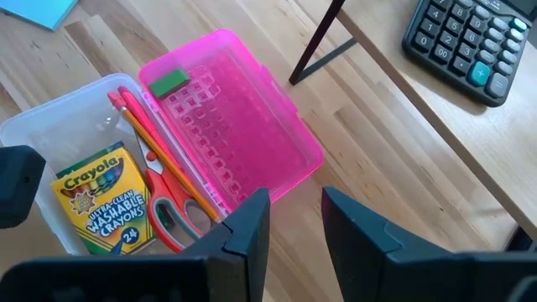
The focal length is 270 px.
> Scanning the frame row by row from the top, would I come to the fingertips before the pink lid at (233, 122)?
No
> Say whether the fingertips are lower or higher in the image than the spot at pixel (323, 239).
Higher
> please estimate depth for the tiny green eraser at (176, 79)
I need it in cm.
~34.3 cm
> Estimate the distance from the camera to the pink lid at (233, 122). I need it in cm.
~35.2 cm
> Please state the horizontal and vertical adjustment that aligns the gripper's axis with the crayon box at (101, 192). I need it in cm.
Left by 18.0 cm / down by 7.5 cm
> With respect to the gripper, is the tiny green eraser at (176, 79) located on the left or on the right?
Left
